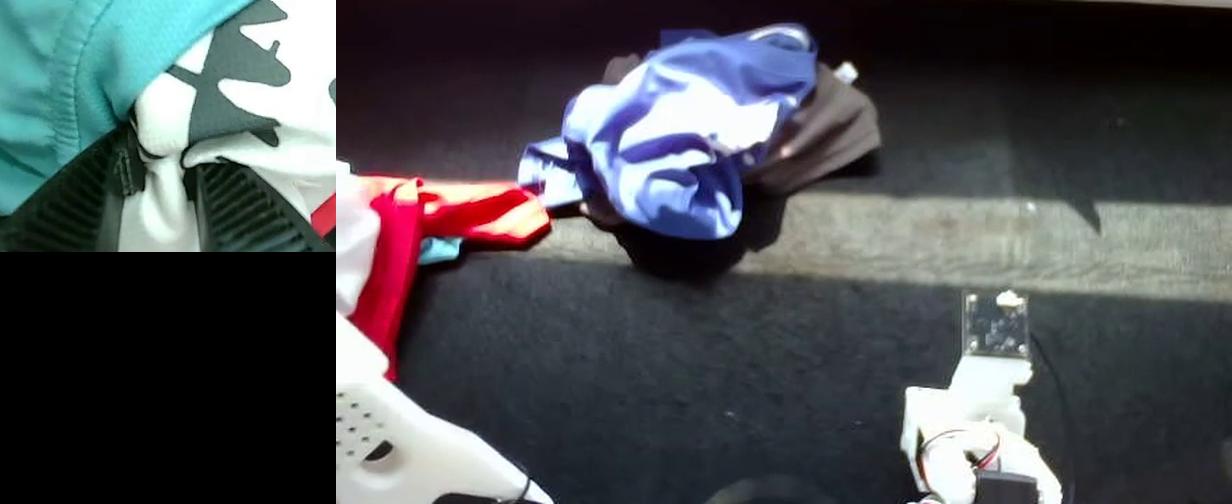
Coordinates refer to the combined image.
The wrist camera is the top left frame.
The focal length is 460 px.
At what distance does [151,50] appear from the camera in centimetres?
11.5

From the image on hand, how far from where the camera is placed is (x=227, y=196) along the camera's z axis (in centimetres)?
10.4

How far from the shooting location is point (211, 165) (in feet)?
0.38

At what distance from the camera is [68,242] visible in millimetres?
93

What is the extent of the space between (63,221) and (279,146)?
53 millimetres

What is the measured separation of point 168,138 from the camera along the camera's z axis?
114mm

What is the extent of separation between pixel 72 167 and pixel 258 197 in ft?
0.14

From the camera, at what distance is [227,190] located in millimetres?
106

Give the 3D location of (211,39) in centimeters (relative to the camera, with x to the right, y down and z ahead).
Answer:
(1.1, -2.1, 11.2)

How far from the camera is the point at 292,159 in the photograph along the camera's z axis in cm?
11.5

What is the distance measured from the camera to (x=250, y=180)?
10.8 centimetres

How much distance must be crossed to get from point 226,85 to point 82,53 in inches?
1.73

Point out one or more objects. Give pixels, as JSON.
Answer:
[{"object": "teal shirt", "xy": [37, 11]}]

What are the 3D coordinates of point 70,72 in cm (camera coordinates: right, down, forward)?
(-2.8, -1.5, 13.2)
